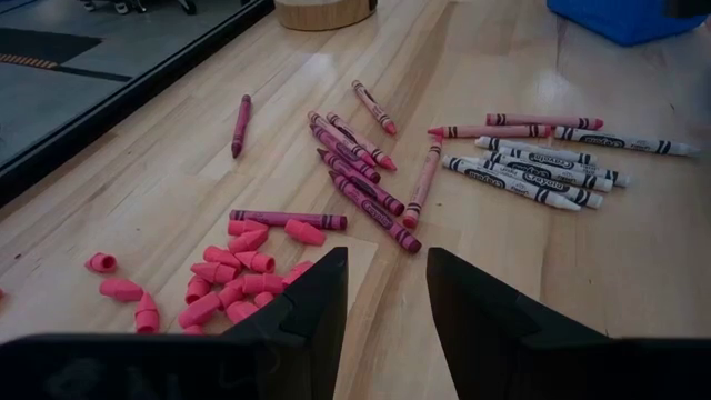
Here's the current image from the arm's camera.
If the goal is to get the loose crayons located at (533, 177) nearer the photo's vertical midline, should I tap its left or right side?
Right.
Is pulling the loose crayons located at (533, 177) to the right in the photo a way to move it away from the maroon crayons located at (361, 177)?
Yes.
